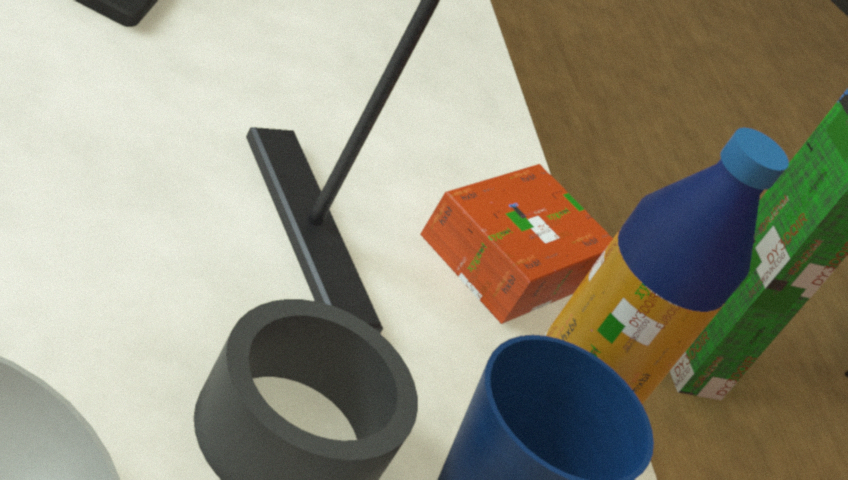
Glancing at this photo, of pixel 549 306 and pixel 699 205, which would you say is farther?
pixel 549 306

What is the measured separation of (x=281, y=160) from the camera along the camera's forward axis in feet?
2.707

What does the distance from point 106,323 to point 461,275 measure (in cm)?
23.1

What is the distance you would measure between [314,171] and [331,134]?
0.044m

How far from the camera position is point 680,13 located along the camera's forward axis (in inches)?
130.87

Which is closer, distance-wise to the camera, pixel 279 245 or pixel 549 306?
pixel 279 245

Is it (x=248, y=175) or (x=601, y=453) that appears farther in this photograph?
(x=248, y=175)

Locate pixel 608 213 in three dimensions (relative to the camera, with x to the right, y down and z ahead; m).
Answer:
(0.340, -0.049, 2.563)

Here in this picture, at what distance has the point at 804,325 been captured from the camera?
101.41 inches

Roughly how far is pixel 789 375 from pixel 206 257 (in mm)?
1861

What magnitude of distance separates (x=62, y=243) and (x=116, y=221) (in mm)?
38

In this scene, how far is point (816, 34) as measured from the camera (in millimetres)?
3590

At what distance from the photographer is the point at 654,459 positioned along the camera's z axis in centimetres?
212.5

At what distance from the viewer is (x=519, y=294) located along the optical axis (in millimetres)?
807

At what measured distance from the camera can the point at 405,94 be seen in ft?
3.139

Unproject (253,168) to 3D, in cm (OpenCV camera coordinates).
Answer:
(-10.2, -4.3, 82.8)

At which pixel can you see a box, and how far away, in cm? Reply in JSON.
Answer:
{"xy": [516, 240], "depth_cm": 82.3}

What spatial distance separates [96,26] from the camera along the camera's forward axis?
862 mm
